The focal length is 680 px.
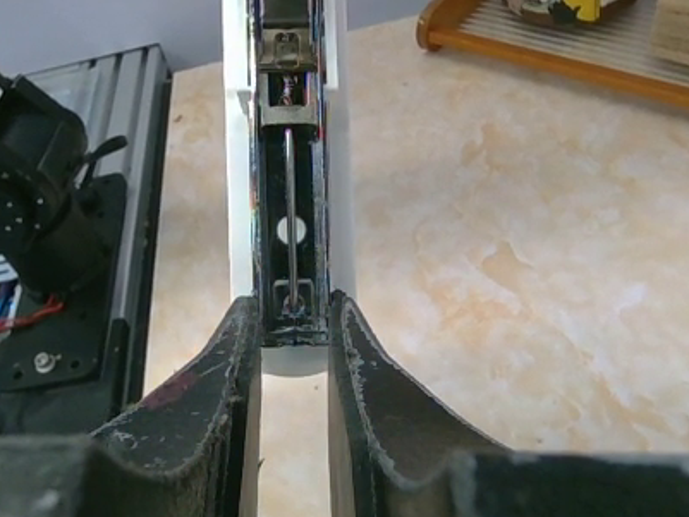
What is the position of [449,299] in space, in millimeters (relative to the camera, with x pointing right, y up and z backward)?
(66, -26, -433)

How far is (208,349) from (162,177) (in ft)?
1.586

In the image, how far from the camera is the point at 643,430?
0.361 m

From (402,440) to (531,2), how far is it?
56.0 centimetres

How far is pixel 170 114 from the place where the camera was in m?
0.621

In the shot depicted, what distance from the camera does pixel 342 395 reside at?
9.5 cm

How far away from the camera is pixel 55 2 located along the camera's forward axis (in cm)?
65.2

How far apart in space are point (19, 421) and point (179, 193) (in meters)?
0.212

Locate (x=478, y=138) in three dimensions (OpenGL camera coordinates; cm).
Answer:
(10.4, 9.4, -52.6)

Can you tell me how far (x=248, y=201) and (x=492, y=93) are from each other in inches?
17.73

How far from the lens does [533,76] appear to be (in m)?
0.561

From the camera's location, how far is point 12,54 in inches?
27.03

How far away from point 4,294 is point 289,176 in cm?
43.7

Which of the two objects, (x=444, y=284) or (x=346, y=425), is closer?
(x=346, y=425)

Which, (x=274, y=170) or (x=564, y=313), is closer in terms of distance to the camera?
(x=274, y=170)

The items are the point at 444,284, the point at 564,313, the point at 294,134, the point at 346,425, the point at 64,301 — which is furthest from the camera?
the point at 64,301

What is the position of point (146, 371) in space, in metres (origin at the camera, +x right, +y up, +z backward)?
(-0.129, -0.074, -0.440)

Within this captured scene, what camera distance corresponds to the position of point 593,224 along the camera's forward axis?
0.452 metres

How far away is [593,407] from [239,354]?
12.26 inches

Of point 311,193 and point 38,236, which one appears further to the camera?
point 38,236

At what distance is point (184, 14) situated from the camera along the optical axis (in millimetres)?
682

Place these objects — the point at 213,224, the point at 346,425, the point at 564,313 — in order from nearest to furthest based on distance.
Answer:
the point at 346,425, the point at 564,313, the point at 213,224

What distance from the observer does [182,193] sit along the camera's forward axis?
546mm
